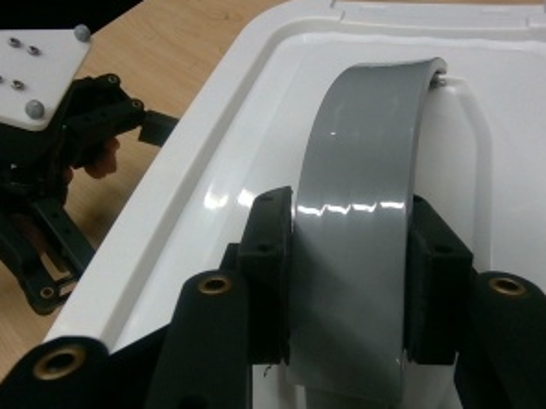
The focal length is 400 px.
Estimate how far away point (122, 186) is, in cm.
33.8
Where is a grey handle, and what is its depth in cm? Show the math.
Pixel: (362, 177)
Edges: (295, 216), (406, 230)
Apparent size = √((406 - 295)² + (230 - 216)²) = 112 px
Physical size ≈ 2.5 cm
Distance = focal length · physical size / apparent size = 400 · 2.5 / 112 = 8.9 cm
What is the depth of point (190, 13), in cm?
47.9
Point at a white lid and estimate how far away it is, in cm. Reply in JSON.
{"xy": [498, 104], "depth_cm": 17.2}
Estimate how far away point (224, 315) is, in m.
0.064
